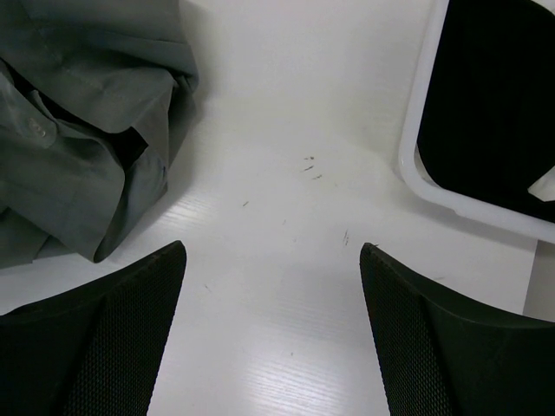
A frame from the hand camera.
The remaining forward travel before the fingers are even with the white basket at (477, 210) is 10.6 centimetres.
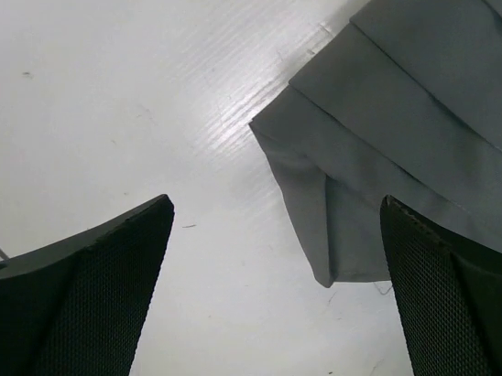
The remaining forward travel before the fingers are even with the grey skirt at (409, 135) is 5.9 centimetres.
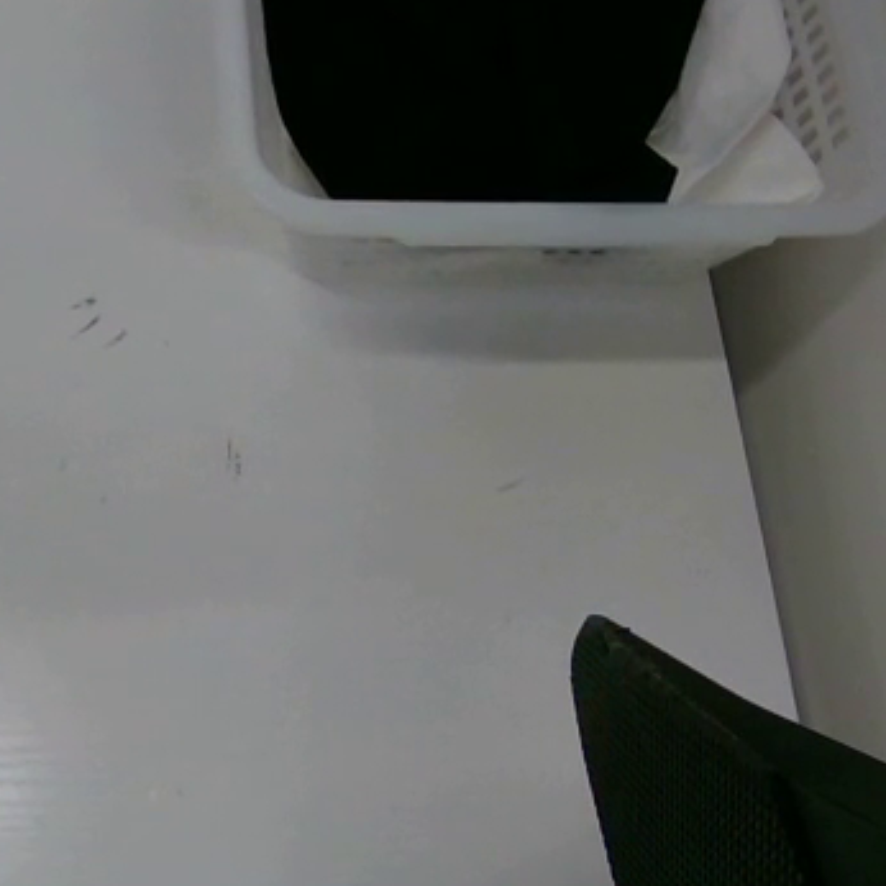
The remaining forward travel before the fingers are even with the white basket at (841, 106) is 32.1 centimetres.
